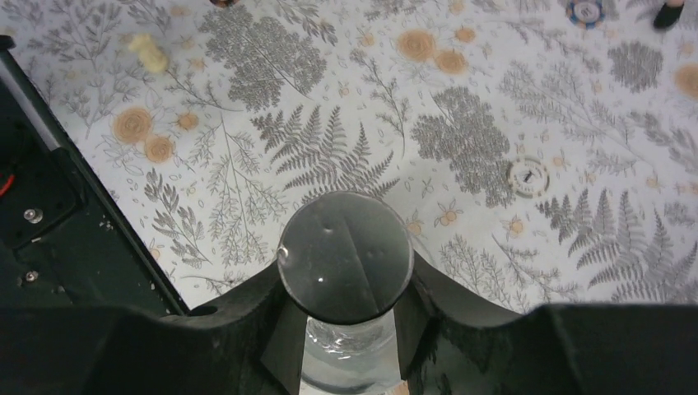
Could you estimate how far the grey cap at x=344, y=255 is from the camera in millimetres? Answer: 89 millimeters
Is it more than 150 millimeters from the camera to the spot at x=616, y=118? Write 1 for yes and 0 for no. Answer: 1
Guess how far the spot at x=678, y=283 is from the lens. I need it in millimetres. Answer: 309 millimeters
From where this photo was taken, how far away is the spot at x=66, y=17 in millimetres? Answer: 392 millimeters
